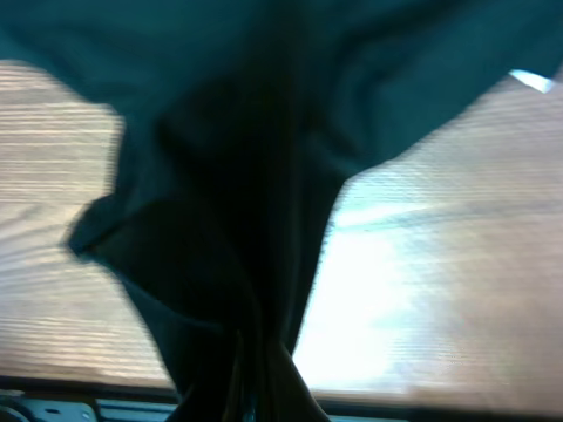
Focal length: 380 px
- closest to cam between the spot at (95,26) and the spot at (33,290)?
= spot at (95,26)
